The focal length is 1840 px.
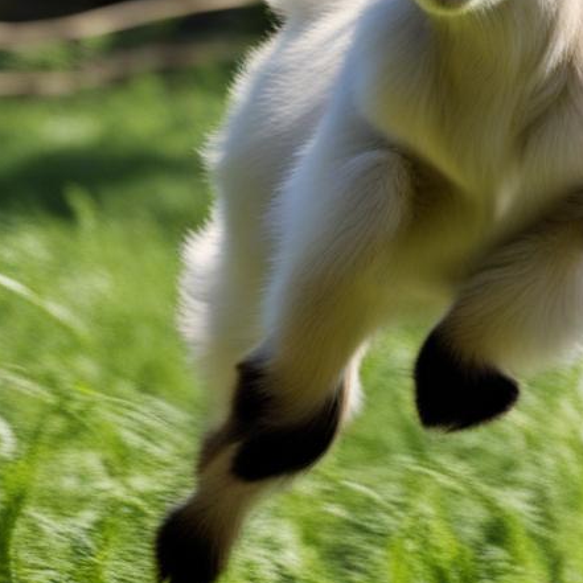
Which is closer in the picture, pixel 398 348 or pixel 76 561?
pixel 76 561

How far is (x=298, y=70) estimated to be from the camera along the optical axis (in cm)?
363

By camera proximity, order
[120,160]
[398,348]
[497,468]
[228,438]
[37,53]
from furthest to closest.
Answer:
[37,53] → [120,160] → [398,348] → [497,468] → [228,438]

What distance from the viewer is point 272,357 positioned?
2.90 metres

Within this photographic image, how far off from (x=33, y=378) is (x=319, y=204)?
1239 millimetres

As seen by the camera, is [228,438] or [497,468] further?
[497,468]

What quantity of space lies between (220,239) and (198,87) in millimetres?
7694

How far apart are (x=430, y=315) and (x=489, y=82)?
57 centimetres

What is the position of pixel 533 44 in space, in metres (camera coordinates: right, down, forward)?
(0.41, -0.42, 3.08)

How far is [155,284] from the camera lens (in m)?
5.96

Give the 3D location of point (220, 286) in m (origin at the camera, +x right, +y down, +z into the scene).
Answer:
(-0.15, -0.01, 3.77)

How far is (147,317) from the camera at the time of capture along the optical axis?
5575mm

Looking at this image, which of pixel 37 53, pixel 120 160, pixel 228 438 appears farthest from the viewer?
pixel 37 53

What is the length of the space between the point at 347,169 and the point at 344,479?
103 cm

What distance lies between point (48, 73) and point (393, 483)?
26.7ft

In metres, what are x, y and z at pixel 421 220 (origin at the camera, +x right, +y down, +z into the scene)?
(0.22, -0.12, 3.10)

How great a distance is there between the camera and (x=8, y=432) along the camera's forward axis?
3.44m

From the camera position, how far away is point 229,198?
12.0ft

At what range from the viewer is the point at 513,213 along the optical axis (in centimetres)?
306

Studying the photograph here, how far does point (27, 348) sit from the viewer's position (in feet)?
16.4

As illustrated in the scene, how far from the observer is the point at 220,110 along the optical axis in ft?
33.4

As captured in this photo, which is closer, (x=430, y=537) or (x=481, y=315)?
(x=481, y=315)

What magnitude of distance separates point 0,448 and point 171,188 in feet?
16.4
